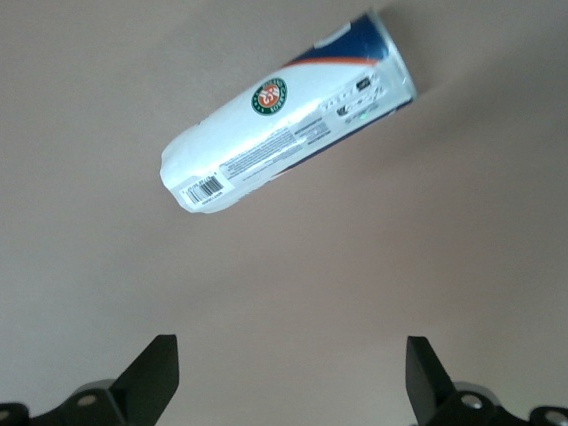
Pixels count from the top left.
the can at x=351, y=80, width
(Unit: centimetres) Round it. ~7 cm
